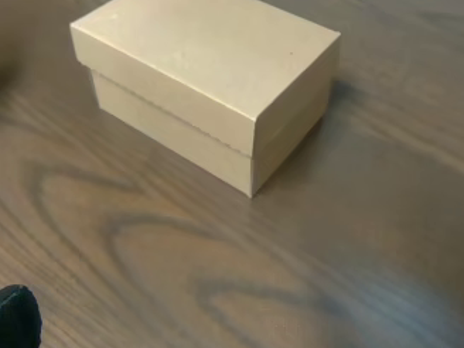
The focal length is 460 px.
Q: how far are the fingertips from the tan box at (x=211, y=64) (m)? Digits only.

0.293

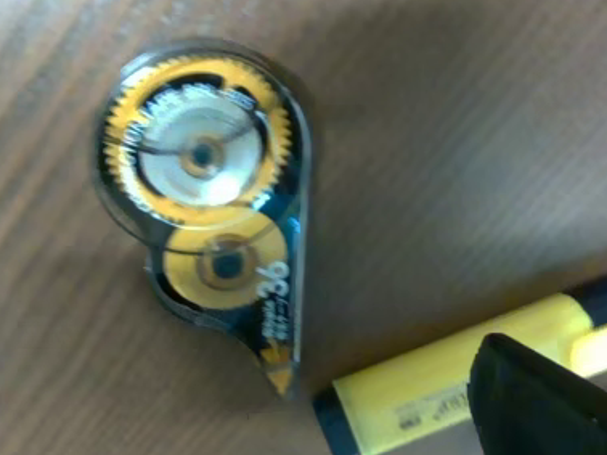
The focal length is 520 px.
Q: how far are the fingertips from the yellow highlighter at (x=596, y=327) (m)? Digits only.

0.123

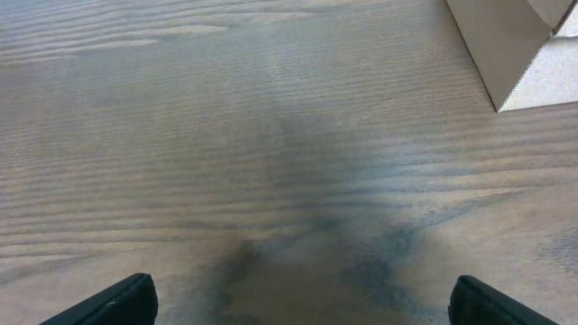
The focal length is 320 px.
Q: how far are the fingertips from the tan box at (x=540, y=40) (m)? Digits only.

0.168

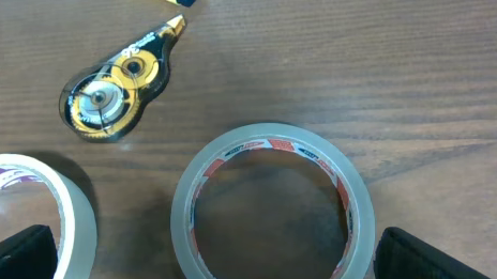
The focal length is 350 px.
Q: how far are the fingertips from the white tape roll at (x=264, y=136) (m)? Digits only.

0.093

